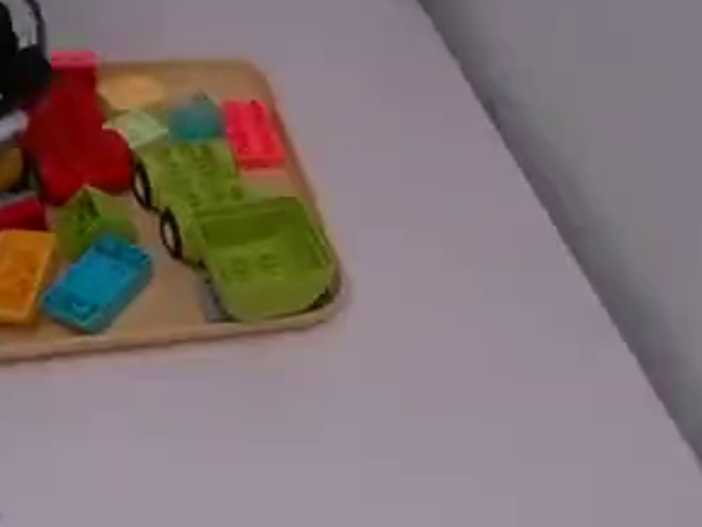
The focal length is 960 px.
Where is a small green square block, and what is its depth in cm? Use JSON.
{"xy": [93, 217], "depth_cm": 54.5}
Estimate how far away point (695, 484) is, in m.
0.484
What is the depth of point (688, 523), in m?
0.467
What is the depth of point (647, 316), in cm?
56.4
